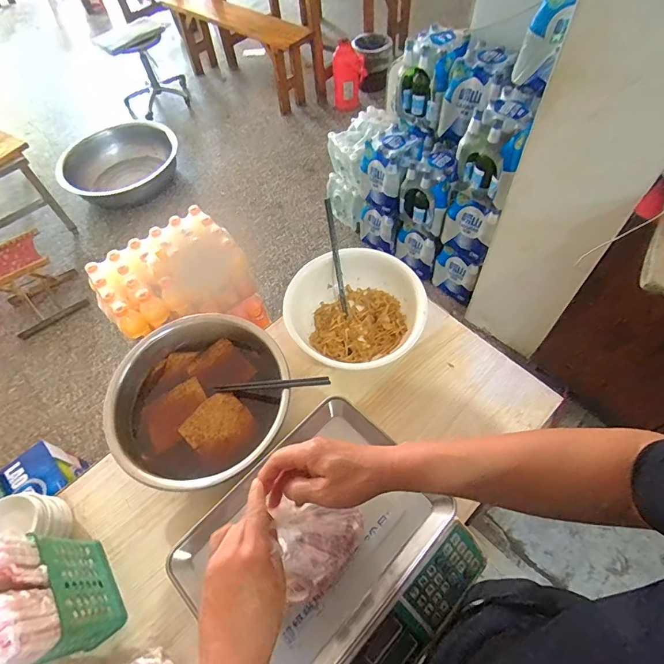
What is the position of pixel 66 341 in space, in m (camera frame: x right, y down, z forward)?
(-1.165, 0.042, 1.784)

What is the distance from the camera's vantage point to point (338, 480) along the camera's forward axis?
392 millimetres

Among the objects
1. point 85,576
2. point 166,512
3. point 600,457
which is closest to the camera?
point 600,457

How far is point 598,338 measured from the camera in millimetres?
1137

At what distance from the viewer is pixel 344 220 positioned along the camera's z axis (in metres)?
2.040

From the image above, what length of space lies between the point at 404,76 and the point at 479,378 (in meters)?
1.268

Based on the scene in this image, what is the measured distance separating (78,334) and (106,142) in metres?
1.163

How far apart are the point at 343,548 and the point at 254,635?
0.192 metres

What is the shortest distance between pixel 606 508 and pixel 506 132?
3.609 feet

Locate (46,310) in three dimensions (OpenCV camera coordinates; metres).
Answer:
(-1.318, -0.097, 1.880)

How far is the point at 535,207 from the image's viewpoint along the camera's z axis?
43.77 inches

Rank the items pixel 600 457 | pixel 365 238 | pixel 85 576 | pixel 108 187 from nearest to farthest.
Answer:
pixel 600 457 < pixel 85 576 < pixel 365 238 < pixel 108 187

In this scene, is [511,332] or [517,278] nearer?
[517,278]

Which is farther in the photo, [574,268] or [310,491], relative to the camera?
[574,268]

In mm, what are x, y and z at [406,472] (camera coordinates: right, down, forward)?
(72, 136, 395)

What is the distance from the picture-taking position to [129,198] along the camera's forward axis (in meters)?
2.266

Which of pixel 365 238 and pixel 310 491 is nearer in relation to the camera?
pixel 310 491

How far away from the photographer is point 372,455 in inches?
16.09

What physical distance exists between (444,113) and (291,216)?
91.1 centimetres

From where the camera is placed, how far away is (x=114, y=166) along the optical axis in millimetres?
2330

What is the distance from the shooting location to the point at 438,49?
137.3 centimetres

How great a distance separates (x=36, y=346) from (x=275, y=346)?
5.348 feet

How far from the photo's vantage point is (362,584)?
1.731 feet
